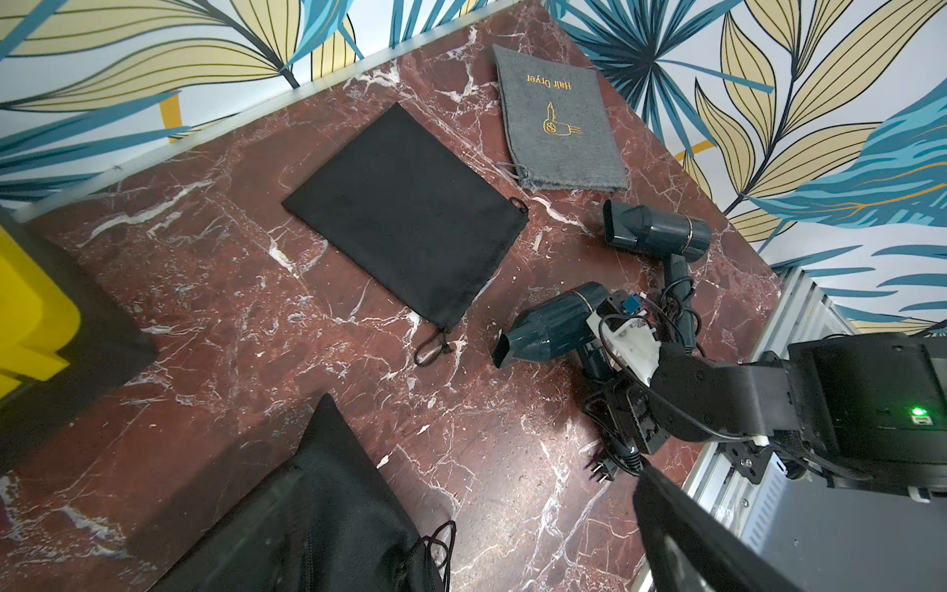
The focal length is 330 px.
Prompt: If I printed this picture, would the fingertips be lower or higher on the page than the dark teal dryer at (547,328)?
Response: lower

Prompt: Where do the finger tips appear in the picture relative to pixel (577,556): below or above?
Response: above

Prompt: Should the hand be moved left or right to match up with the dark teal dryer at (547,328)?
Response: right

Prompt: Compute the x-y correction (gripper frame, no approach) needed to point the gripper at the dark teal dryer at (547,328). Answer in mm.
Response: 86 mm right, 116 mm down

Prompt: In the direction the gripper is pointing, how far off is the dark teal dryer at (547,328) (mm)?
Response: 261 mm

